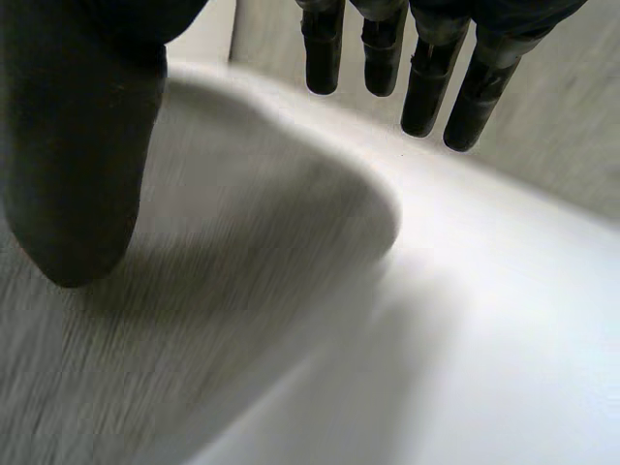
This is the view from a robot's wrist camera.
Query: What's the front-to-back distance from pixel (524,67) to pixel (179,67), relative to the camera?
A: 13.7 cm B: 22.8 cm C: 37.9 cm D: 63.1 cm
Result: B: 22.8 cm
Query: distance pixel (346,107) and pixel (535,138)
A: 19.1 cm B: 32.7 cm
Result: B: 32.7 cm
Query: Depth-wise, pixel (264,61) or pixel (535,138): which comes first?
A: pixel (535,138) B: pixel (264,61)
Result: A: pixel (535,138)
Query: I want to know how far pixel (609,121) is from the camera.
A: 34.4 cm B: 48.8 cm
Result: B: 48.8 cm
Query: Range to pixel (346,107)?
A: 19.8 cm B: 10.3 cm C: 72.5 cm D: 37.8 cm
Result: C: 72.5 cm
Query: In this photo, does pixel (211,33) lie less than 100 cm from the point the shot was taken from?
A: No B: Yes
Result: B: Yes
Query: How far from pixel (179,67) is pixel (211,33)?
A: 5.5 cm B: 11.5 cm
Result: B: 11.5 cm
